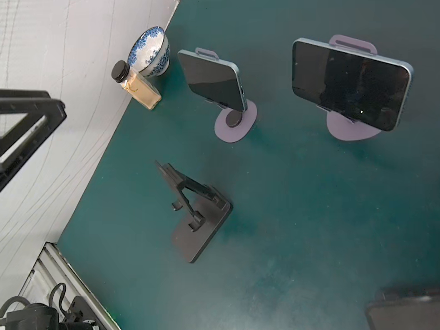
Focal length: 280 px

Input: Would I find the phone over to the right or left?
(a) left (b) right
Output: (b)
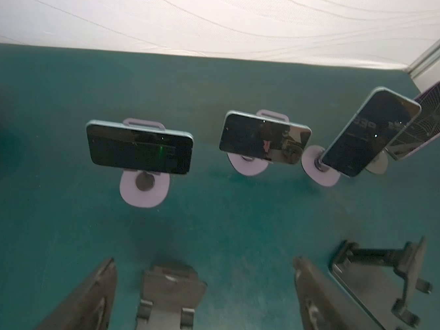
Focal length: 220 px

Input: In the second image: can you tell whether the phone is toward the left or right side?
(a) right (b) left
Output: (a)
